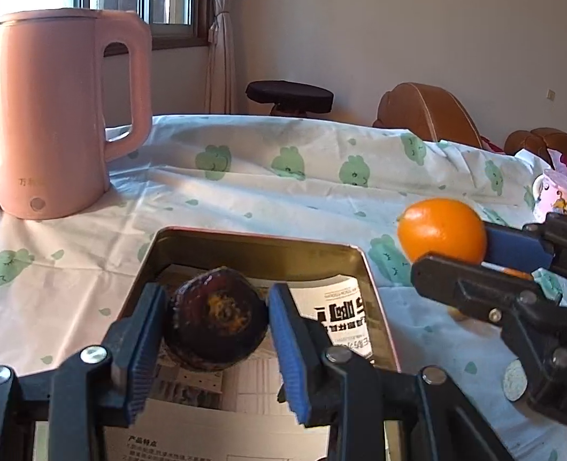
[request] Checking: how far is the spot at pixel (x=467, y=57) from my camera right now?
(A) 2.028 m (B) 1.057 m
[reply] (A)
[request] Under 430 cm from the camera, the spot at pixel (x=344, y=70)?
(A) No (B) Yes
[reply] (B)
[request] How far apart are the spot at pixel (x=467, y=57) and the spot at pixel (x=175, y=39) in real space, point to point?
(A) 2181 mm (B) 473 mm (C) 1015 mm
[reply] (A)
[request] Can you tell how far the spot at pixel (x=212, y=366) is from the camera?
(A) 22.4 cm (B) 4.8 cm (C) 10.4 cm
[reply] (C)
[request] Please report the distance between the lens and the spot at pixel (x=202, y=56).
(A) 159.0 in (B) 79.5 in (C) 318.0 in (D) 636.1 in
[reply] (B)
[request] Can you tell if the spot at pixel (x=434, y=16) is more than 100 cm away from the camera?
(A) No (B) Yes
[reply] (B)
